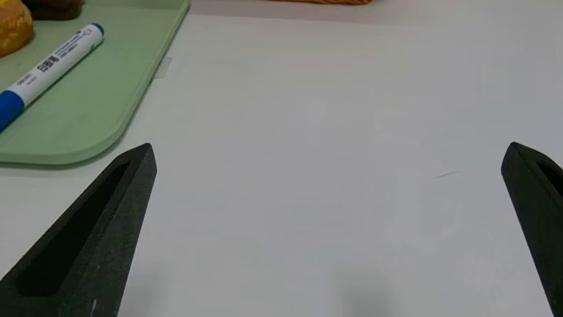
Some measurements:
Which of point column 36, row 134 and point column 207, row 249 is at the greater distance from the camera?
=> Between point column 36, row 134 and point column 207, row 249, the one lying at greater depth is point column 36, row 134.
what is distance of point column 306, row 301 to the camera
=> The picture puts point column 306, row 301 at a depth of 7.9 in.
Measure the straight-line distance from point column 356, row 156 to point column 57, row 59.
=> Straight-line distance, point column 356, row 156 to point column 57, row 59: 8.6 in.
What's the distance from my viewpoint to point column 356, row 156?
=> Point column 356, row 156 is at a depth of 10.9 in.
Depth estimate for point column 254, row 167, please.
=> Point column 254, row 167 has a depth from the camera of 10.4 in.
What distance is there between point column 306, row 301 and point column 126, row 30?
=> Going straight from point column 306, row 301 to point column 126, row 30 covers 11.4 in.
